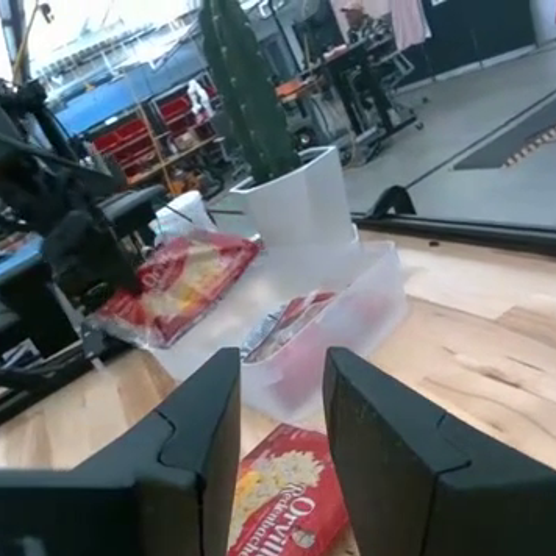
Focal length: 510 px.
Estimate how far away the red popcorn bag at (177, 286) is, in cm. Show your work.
True span ≈ 8.4 cm
Opposite edges: (149, 258), (204, 313)
Span in pixels = √((204 − 149)² + (313 − 258)²) = 78 px
Depth = focal length × true span ÷ span in pixels = 510 × 8.4 ÷ 78 = 54.9 cm
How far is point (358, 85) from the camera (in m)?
3.671
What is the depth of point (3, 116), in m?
0.440
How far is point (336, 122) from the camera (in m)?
3.695
